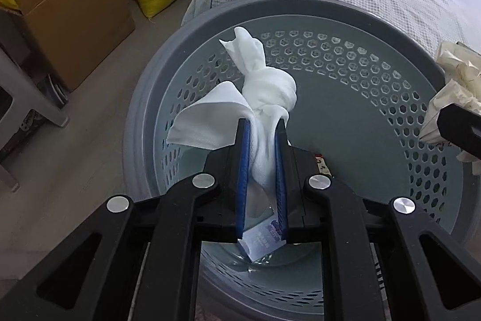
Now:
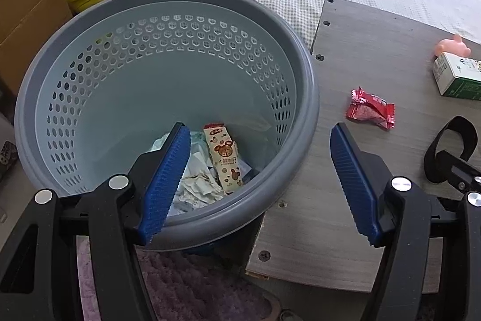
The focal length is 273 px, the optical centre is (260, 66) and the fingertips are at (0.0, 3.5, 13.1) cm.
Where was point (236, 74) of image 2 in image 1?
[356, 102]
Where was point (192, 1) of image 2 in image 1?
[331, 18]
